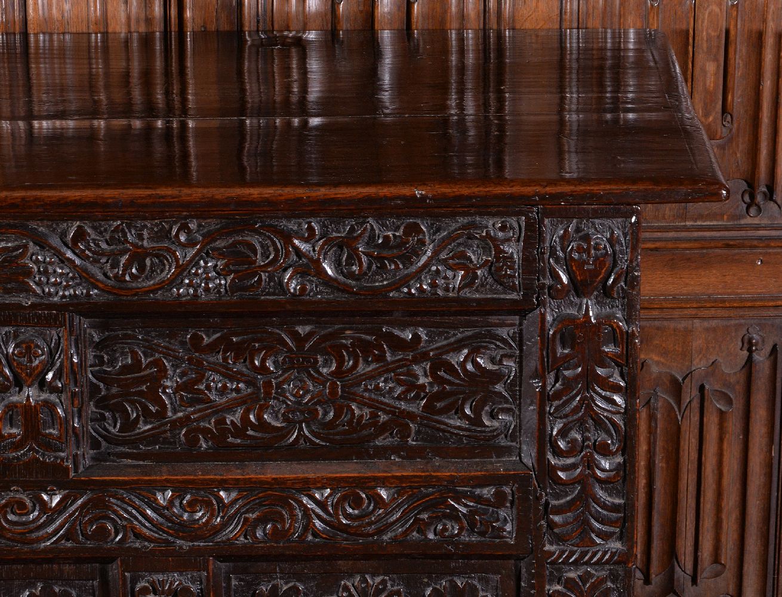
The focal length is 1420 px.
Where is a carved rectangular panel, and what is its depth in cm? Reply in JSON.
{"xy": [302, 389], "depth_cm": 145.5}
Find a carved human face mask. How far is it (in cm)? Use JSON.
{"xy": [589, 261], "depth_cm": 139.9}
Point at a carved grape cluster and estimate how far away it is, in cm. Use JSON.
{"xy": [57, 277], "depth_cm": 140.1}
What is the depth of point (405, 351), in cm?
144.7
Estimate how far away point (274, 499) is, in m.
1.455
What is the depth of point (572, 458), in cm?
144.9
